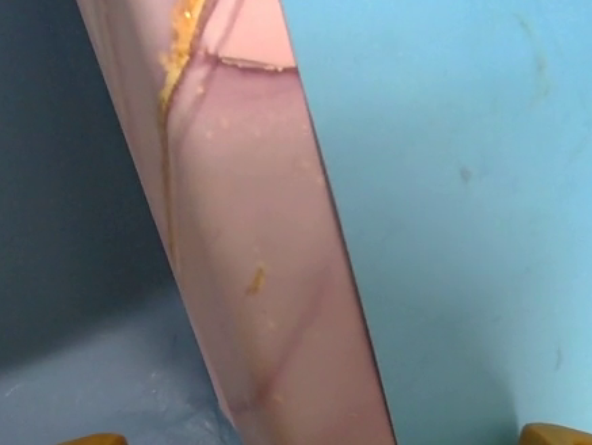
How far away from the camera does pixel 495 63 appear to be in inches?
2.99

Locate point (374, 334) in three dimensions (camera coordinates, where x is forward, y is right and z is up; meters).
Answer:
(0.073, 0.011, -0.016)

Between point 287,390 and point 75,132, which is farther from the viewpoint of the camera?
point 75,132

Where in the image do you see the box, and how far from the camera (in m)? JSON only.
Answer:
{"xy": [274, 303], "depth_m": 0.066}

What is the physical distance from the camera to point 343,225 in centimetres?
6.8

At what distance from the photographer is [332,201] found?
67 millimetres

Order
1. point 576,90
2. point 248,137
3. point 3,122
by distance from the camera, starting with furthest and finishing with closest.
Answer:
point 3,122 → point 576,90 → point 248,137

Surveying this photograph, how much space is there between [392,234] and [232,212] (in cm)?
2.3

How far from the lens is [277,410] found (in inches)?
2.75

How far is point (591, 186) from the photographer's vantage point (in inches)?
3.48

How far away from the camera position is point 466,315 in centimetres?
8.0

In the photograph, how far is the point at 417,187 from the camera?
7.3 cm

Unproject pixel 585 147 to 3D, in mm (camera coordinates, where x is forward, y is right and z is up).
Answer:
(86, 48, 12)

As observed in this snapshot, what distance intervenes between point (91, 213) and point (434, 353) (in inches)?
3.31

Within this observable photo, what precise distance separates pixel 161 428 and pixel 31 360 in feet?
0.12

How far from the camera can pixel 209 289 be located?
0.230 feet

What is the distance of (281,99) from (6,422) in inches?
4.19

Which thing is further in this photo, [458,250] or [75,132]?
[75,132]
